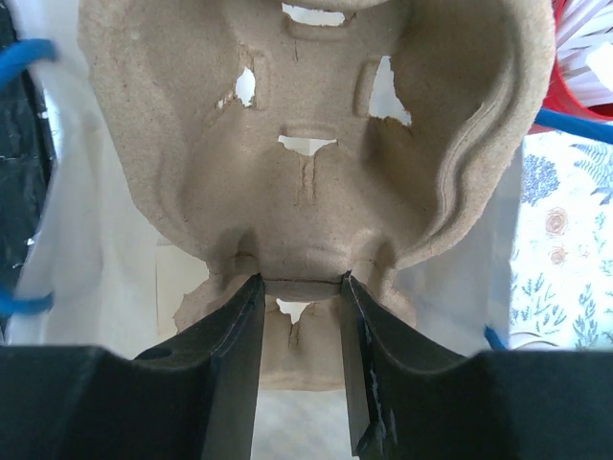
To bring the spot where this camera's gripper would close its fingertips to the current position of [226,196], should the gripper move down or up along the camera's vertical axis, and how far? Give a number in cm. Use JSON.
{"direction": "up", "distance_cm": 3.2}

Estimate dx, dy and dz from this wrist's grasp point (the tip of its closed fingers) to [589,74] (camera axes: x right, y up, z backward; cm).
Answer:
(18.0, 12.0, -8.6)

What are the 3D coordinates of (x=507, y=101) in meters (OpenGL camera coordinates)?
(0.048, 0.032, -0.089)

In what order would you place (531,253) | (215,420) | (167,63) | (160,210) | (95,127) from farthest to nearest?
1. (531,253)
2. (95,127)
3. (160,210)
4. (167,63)
5. (215,420)

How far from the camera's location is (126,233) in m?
0.35

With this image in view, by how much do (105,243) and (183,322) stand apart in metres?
0.25

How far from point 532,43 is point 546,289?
45.9 cm

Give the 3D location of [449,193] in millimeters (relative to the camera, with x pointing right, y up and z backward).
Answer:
(43, 12, -113)

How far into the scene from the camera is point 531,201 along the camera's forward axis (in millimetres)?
433

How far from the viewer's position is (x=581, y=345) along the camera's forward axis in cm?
47.4

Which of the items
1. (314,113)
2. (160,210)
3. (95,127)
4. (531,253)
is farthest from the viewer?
(531,253)

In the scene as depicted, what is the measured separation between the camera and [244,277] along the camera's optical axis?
0.463 ft

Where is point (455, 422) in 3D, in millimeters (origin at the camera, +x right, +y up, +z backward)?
(17, -21, -43)

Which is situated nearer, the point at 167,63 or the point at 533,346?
the point at 167,63

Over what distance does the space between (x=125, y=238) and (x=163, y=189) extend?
28.2cm

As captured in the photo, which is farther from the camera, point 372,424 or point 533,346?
point 533,346

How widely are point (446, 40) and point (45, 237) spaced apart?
37.3 cm

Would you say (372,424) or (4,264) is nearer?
(372,424)

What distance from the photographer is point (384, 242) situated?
13.8 centimetres

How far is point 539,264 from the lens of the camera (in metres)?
0.45

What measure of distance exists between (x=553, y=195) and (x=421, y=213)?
1.316ft

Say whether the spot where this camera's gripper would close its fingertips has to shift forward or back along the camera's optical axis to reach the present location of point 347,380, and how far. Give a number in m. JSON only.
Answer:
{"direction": "back", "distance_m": 0.031}

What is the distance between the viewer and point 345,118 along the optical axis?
0.14 m

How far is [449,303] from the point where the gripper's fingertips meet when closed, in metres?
0.33

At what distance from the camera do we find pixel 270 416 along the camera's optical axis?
0.41 m

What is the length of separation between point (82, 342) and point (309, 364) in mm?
307

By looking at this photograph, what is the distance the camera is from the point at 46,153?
0.33 m
